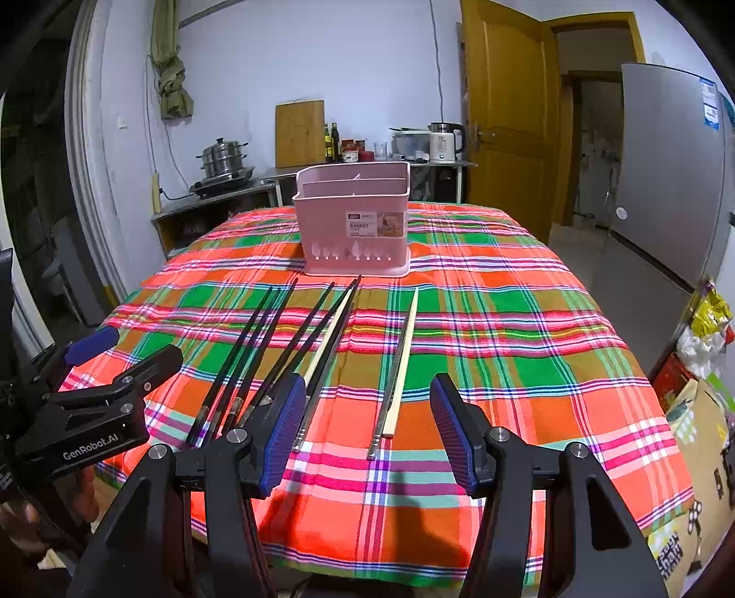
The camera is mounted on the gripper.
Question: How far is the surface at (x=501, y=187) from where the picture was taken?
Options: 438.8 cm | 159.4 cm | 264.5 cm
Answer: 159.4 cm

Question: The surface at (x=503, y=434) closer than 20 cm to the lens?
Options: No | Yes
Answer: Yes

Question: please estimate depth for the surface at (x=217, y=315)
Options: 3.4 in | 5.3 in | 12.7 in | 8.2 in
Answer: 12.7 in

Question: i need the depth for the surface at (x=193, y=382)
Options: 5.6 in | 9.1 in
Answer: 9.1 in

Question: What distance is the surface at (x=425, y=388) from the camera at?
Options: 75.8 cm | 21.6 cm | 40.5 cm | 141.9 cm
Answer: 21.6 cm

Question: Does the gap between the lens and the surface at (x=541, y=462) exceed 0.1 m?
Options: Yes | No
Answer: No

